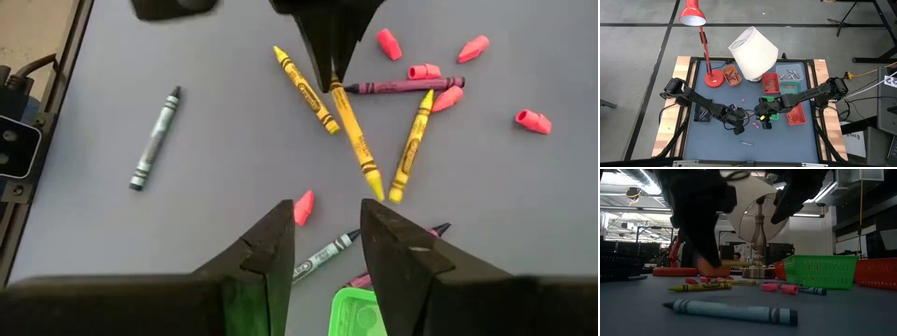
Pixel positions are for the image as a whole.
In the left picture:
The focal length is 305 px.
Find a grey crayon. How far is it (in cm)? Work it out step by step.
Location: (153, 138)
Edges: (134, 189), (179, 86)
Span in pixels = sqrt((179 - 134)^2 + (189 - 86)^2) = 112 px
True span: about 9.3 cm
Distance = focal length * true span / span in pixels = 305 * 9.3 / 112 = 25.3 cm
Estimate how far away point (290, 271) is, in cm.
8.9
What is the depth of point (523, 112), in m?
0.218
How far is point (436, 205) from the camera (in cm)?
21.6
